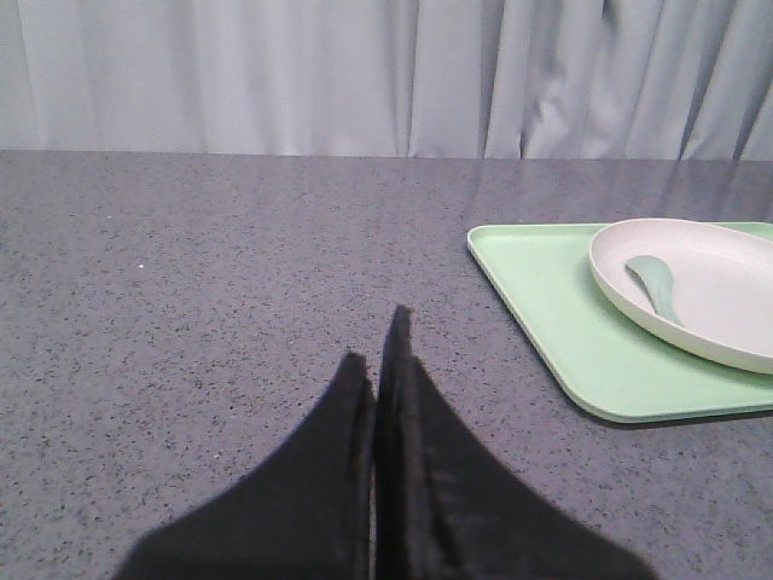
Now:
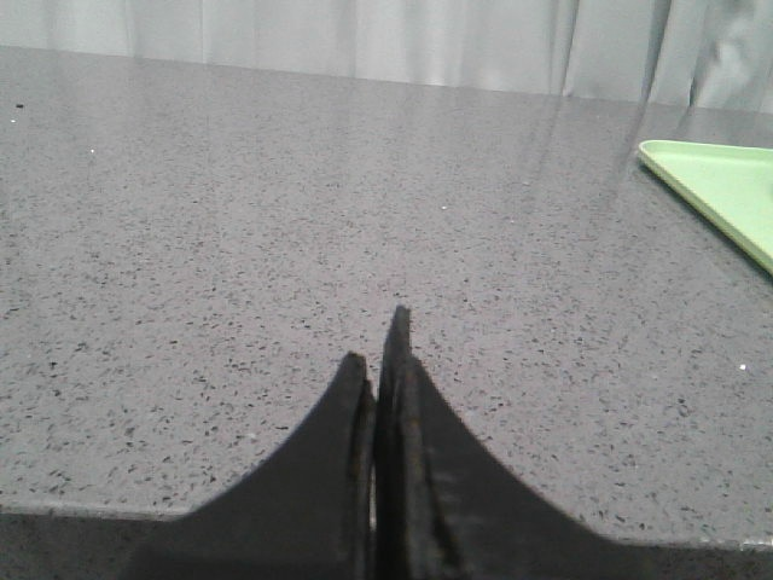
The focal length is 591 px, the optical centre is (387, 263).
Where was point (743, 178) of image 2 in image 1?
[552, 259]
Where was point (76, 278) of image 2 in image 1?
out of view
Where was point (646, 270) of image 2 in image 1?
[460, 397]
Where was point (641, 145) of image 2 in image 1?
[470, 232]
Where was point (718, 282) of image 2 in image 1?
[517, 402]
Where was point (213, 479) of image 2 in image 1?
out of view
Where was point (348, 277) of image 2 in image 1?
[193, 459]
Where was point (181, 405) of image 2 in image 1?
out of view
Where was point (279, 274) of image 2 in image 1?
[125, 469]
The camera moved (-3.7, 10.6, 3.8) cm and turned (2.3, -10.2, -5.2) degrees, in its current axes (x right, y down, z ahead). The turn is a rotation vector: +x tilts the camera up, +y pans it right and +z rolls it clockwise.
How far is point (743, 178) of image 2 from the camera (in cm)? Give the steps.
Same point in image 1: (552, 259)
Lens distortion: small
With the camera's turn undone = (552, 259) rotated by (-2.3, 10.2, 5.2) degrees = (671, 304)
Parallax in y = 304 − 178 = 126 px
Pixels from centre = 304 − 263 = 41 px
Depth = (focal length × move down − pixels from centre × move ahead) / parallax = (591 × 10.6 − 41 × 3.8) / 126 = (6264.6 − 155.8) / 126 = 6108.8 / 126 = 48.5 cm
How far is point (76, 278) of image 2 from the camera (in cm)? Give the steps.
Same point in image 1: out of view, so can't triangulate
Depth by eye ≈ 27.5 cm
